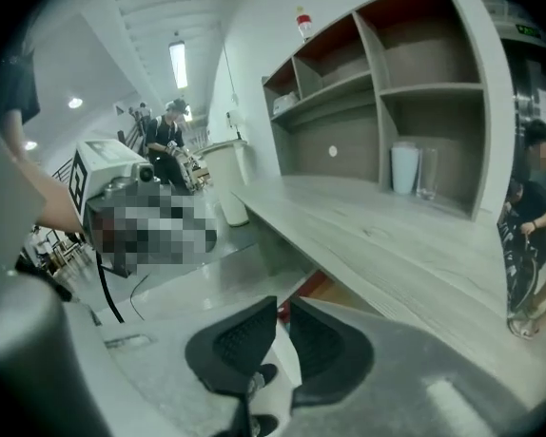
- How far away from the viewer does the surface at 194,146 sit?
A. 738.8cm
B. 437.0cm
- B.
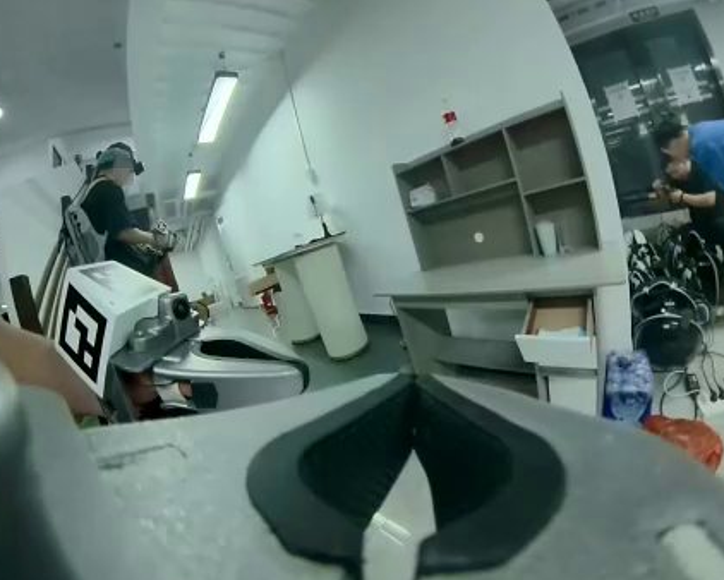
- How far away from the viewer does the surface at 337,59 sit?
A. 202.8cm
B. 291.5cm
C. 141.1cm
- C.
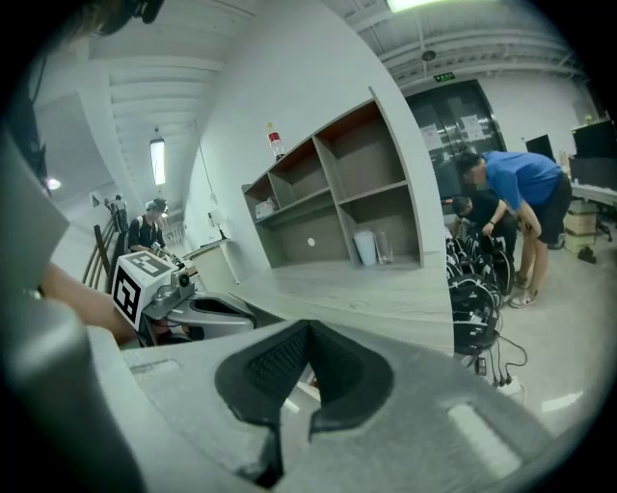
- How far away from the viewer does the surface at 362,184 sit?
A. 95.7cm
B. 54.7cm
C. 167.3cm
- B.
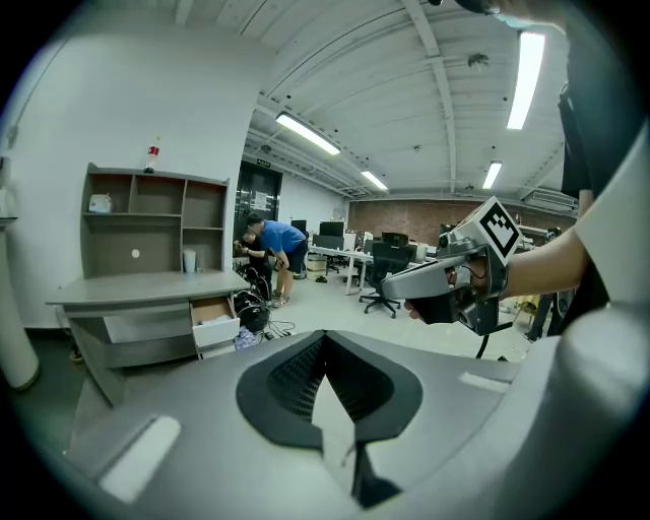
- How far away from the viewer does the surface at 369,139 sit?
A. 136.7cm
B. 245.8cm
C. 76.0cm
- B.
